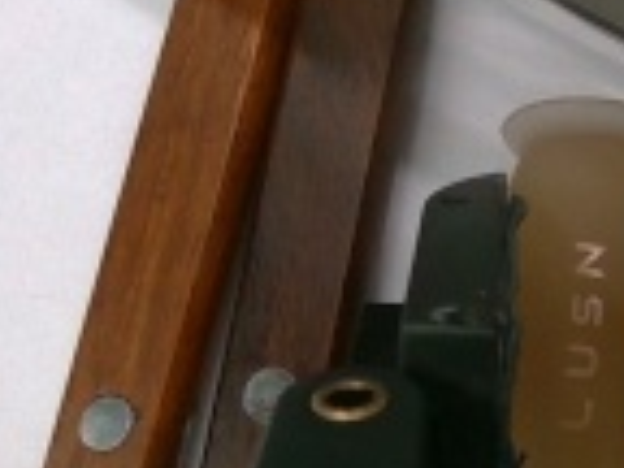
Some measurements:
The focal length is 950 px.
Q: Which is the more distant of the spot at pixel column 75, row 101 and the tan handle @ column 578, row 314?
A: The spot at pixel column 75, row 101.
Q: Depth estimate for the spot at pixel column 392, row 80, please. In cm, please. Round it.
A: About 11 cm.
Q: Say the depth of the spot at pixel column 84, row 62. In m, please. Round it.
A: About 0.14 m.
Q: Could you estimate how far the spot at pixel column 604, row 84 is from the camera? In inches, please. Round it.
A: About 5 in.
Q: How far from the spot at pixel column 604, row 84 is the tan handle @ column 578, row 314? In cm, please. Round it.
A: About 5 cm.
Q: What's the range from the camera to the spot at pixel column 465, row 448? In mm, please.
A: About 71 mm.
